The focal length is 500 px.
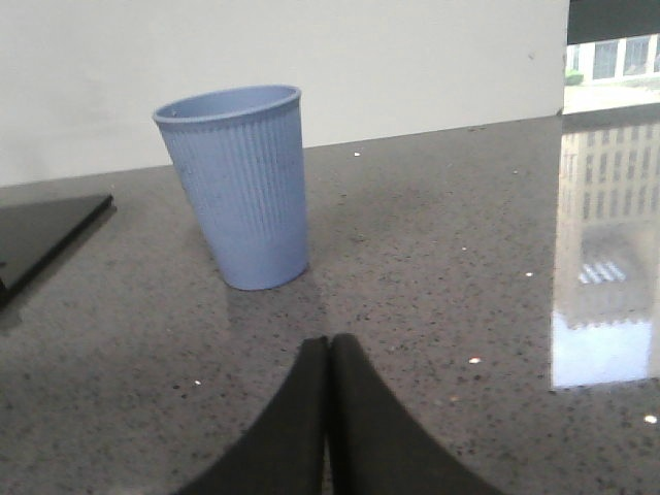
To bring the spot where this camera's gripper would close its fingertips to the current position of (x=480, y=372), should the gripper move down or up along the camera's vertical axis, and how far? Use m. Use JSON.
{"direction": "down", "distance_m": 0.026}

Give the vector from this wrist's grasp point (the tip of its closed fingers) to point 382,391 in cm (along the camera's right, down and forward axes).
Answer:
(0.8, -0.5, -2.9)

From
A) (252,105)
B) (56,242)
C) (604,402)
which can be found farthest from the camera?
(56,242)

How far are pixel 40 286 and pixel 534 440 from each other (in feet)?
1.064

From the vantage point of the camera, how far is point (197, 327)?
0.277 meters

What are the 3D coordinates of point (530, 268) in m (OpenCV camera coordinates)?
(0.110, 0.018, 0.285)

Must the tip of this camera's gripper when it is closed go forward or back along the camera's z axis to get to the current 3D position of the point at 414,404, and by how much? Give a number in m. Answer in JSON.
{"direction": "forward", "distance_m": 0.089}

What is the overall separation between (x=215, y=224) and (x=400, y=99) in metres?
0.329

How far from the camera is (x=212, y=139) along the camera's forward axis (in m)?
0.251

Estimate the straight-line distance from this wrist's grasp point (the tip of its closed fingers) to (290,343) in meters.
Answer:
0.139

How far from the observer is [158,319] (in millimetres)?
291

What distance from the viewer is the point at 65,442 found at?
215 mm

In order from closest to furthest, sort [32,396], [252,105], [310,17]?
[32,396]
[252,105]
[310,17]

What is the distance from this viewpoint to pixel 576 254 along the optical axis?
0.292 meters

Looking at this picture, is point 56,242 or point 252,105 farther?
point 56,242

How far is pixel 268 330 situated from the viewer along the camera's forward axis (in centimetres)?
26.5

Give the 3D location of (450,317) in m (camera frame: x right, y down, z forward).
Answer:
(0.058, 0.040, 0.255)

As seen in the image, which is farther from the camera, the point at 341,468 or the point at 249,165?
the point at 249,165

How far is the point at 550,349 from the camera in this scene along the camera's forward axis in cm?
22.4

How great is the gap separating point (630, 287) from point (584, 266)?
1.08 inches

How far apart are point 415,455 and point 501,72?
0.528m

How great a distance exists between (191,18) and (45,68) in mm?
167

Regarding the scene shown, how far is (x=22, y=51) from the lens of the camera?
0.534 metres

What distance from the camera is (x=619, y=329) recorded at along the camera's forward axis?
230 millimetres

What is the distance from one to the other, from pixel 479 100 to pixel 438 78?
5.0cm

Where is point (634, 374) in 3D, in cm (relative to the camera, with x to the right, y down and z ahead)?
(12.1, 5.5, 20.4)
